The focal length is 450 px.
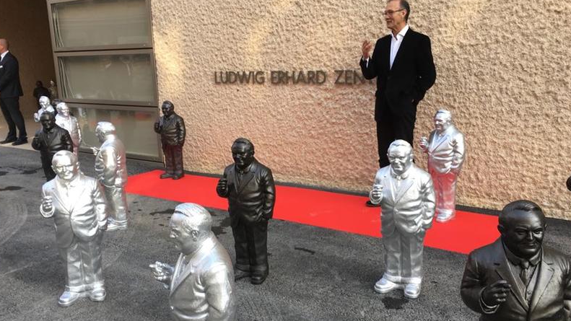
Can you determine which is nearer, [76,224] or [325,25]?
[76,224]

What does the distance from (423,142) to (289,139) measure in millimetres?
2309

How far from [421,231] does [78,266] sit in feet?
8.65

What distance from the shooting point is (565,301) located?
205 centimetres

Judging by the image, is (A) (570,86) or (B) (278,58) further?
(B) (278,58)

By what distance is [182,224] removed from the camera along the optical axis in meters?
2.27

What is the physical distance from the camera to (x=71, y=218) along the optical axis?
11.0 ft

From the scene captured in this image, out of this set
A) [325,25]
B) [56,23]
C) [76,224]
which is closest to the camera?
[76,224]

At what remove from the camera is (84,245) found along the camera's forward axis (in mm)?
3475

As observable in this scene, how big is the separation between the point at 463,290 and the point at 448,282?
1.60m

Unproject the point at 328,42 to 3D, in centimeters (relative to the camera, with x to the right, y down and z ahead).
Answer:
(57, -157, 602)

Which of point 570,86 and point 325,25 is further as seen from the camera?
point 325,25

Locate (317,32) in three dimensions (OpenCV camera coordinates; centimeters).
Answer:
(44, -172, 607)

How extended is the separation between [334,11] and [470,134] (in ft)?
7.57

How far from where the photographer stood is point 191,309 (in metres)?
2.30

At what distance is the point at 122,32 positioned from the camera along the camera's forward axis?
8152mm

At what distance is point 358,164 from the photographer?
6.11 metres

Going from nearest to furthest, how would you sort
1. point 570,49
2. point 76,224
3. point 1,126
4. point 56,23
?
1. point 76,224
2. point 570,49
3. point 56,23
4. point 1,126

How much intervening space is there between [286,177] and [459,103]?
8.77 feet

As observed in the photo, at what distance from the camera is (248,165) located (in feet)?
11.8

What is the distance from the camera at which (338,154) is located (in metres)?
6.25

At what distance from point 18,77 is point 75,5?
221 centimetres

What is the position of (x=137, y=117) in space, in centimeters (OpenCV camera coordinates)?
(-273, -80, 838)
